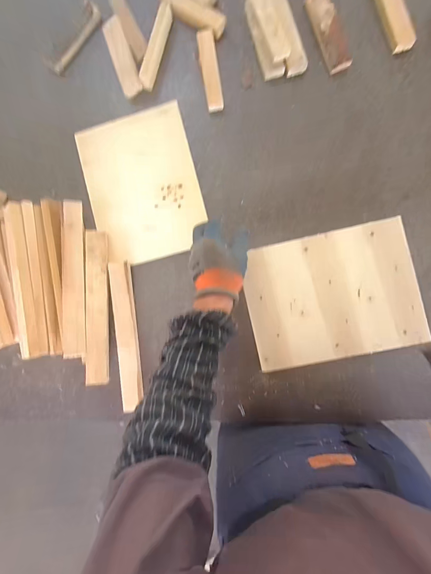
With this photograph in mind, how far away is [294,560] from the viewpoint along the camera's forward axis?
9.83 inches

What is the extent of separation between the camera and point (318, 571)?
235 millimetres

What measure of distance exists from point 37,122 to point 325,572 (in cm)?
85.3

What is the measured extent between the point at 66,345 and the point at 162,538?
40.7 cm

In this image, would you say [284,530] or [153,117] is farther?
[153,117]

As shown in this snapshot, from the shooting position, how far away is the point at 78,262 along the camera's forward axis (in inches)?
22.04

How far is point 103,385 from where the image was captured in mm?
584

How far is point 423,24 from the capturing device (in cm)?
55.4

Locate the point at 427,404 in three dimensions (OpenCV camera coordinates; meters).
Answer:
(0.389, 0.215, 0.525)

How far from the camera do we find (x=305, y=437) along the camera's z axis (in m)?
0.485

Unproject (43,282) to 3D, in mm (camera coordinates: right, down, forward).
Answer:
(-340, -9, 565)

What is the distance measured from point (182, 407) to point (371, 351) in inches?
14.11

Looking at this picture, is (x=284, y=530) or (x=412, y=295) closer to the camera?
(x=284, y=530)

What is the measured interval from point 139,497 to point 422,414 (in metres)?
0.525

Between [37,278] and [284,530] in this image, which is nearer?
[284,530]

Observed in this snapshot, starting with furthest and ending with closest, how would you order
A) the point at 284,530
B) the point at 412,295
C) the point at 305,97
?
the point at 305,97 → the point at 412,295 → the point at 284,530

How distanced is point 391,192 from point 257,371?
16.91 inches

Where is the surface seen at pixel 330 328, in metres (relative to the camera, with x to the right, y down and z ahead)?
(0.211, 0.077, 0.526)

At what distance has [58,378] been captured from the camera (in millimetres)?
605

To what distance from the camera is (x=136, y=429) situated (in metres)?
0.341

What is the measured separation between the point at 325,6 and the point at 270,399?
0.773m

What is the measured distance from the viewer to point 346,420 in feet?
1.796

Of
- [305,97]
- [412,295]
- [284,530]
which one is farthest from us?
[305,97]
